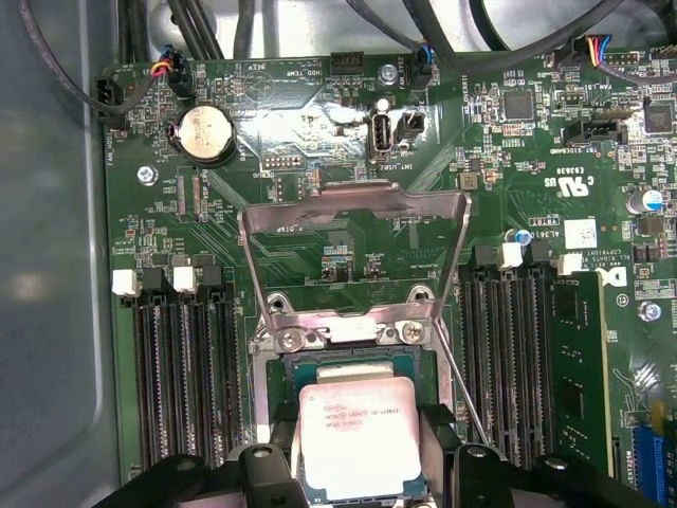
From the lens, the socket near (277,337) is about 16 cm away.
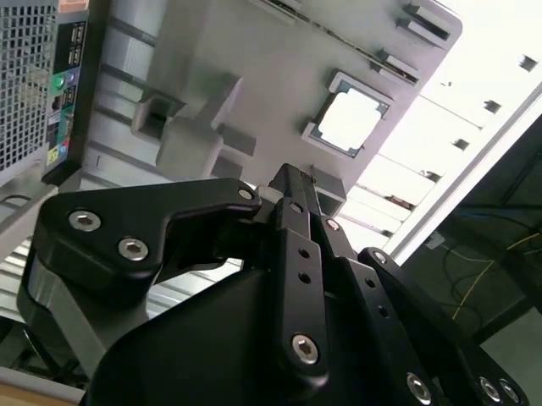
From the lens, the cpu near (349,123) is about 29 cm away.
